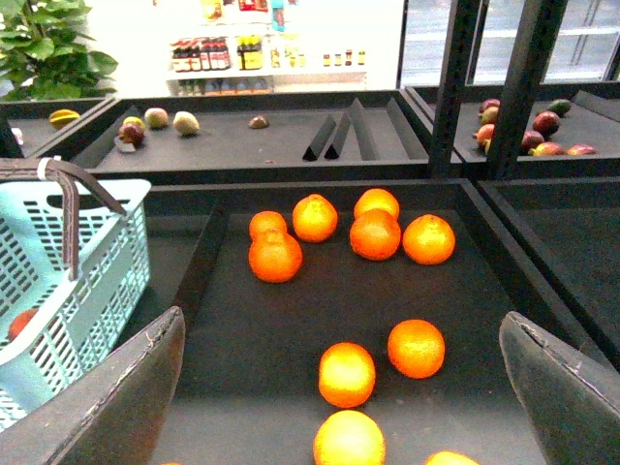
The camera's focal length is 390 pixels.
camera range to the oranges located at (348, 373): 48.2 cm
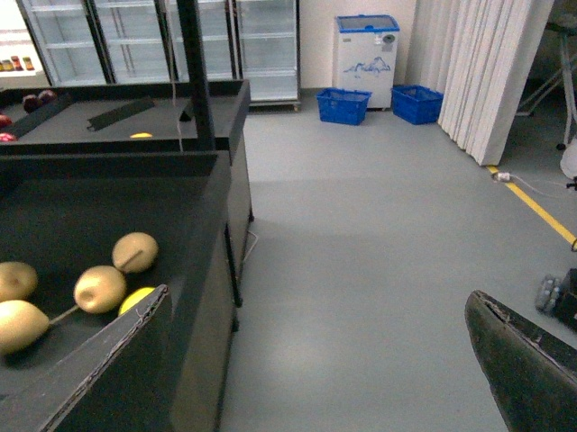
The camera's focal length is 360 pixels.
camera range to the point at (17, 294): 64.6 cm
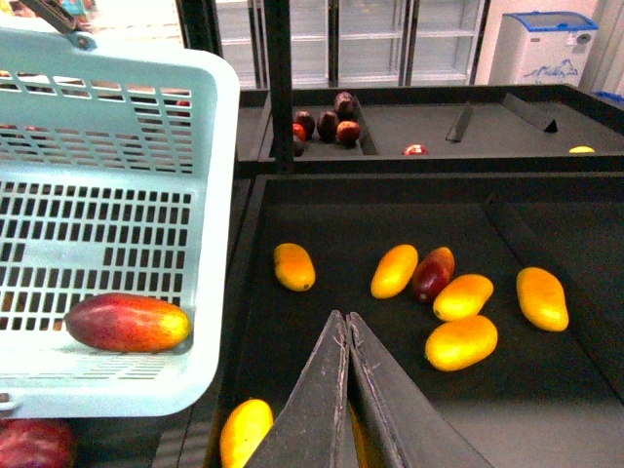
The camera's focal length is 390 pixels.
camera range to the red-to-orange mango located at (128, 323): 36.6 cm
